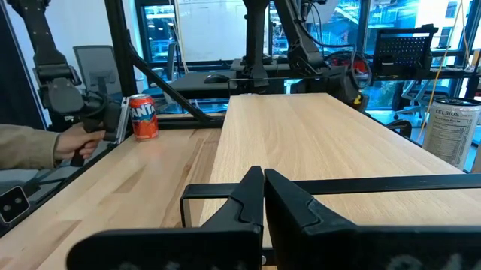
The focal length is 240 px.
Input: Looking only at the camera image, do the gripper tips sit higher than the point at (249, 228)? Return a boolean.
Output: true
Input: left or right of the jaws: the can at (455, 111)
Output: right
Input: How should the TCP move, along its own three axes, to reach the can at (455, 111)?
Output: 28.8 cm to the right, 3.2 cm down, 23.7 cm forward
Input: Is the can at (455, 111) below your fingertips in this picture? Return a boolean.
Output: false
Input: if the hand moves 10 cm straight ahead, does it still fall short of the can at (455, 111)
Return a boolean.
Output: true
